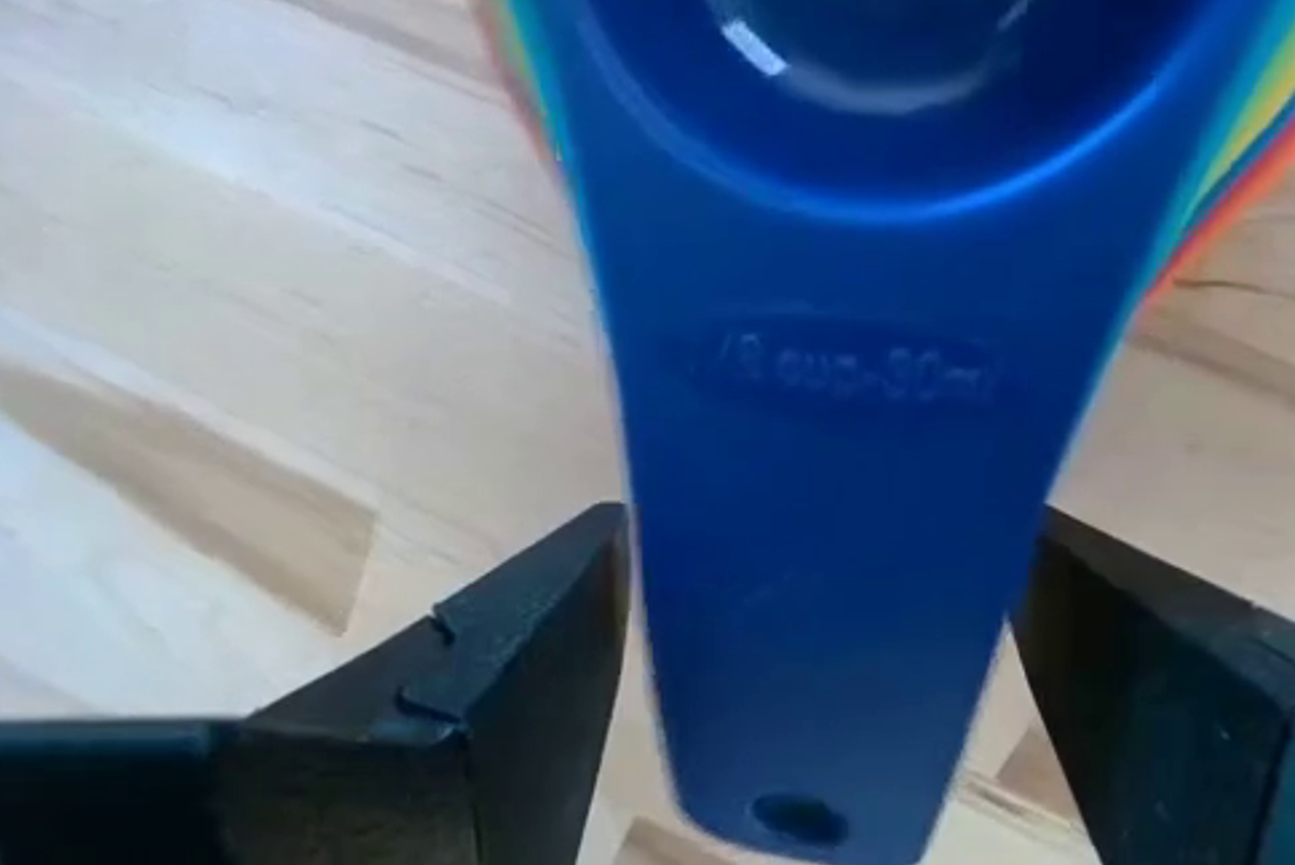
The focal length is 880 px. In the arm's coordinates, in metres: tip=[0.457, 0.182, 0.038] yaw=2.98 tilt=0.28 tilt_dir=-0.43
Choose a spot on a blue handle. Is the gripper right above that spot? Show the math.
Blue handle: pixel (825, 413)
Where the gripper would land: (832, 538)
Gap right in the picture ≈ 0.004 m
Gap up in the picture ≈ 0.025 m
Picture right, in the arm's axes = (cos(yaw), sin(yaw)) = (cos(2.98), sin(2.98)) = (-0.987, 0.161)
Picture up, in the arm's axes = (-sin(yaw), cos(yaw)) = (-0.161, -0.987)
Move = gap right * picture right + gap up * picture up = 0.004 * (-0.987, 0.161) + 0.025 * (-0.161, -0.987) = (-0.008, -0.024) m
Goal = tip + move = (0.457, 0.182) + (-0.008, -0.024) = (0.449, 0.158) m
Length of the move = sqrt((-0.008)^2 + (-0.024)^2) = 0.025 m
Lined up (within 0.02 m)? 0.025 >= 0.02, so no
